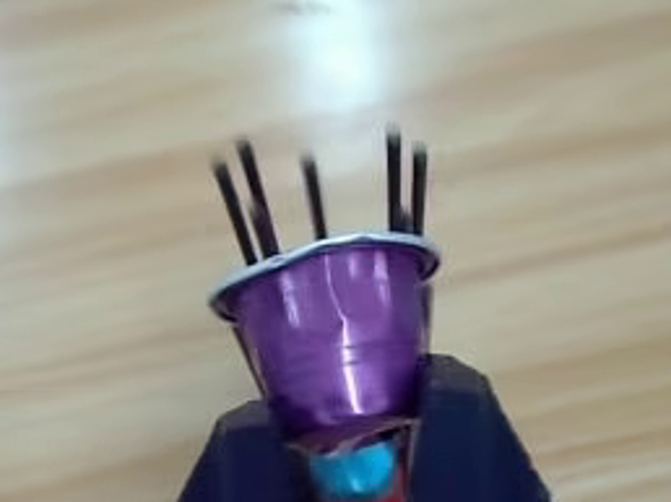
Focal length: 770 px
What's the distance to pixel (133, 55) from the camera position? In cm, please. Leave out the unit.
47.7
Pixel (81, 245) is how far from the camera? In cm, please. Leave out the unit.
41.4
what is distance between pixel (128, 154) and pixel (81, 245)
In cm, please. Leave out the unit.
5.9
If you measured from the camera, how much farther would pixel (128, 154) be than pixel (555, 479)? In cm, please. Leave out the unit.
10.4
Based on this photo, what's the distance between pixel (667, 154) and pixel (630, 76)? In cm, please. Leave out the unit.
5.3
